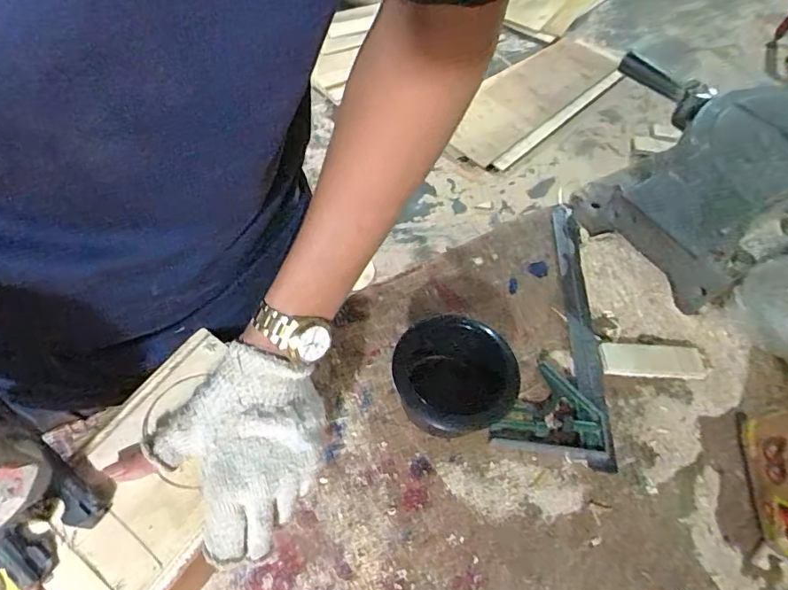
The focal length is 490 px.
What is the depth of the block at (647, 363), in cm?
47.2
